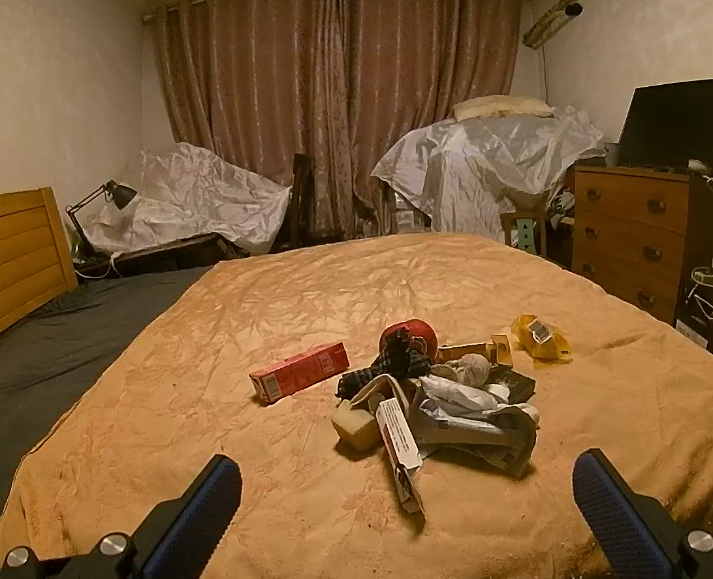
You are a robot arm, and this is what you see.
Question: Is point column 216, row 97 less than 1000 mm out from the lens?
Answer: no

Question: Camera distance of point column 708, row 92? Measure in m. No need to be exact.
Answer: 1.04

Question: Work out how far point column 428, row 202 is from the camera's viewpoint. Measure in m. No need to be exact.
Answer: 2.24

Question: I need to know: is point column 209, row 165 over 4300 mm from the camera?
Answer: no

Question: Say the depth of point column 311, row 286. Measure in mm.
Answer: 1081

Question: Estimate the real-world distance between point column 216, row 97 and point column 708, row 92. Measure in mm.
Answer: 2838

